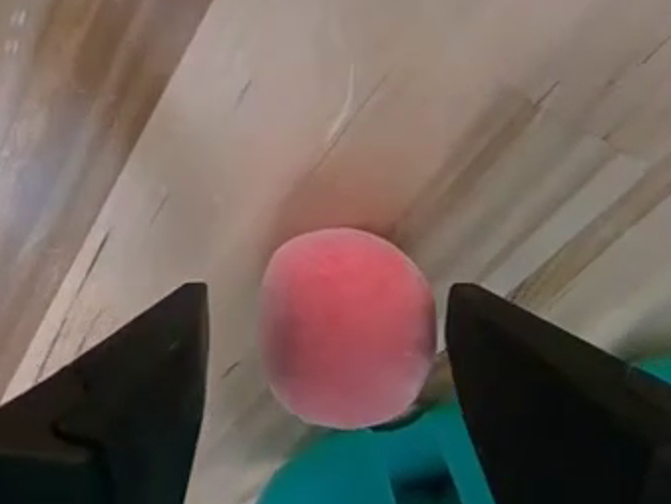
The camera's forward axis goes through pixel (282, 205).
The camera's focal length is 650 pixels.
Input: In the camera's frame, with x right, y down, z forward, what is the (x, y, z) position of the pink peach in metres?
Output: (0.010, 0.019, 0.099)
